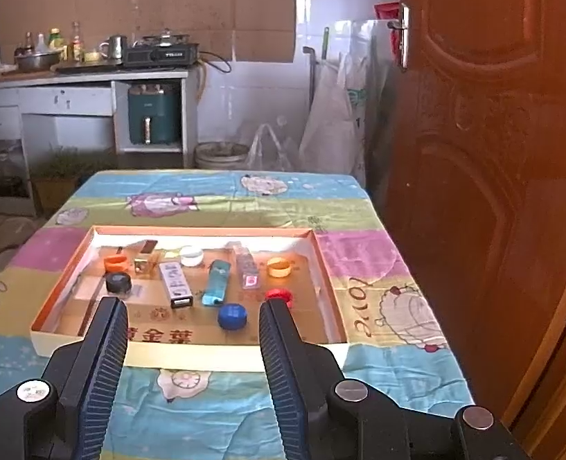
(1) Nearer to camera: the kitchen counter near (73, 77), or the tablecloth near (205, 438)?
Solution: the tablecloth
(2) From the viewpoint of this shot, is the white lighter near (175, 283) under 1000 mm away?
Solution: yes
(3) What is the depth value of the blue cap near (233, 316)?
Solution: around 425 mm
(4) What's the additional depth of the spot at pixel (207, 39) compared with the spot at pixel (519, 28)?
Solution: around 1506 mm
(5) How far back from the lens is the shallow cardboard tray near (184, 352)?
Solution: around 362 mm
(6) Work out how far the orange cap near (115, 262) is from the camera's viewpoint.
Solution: around 504 mm
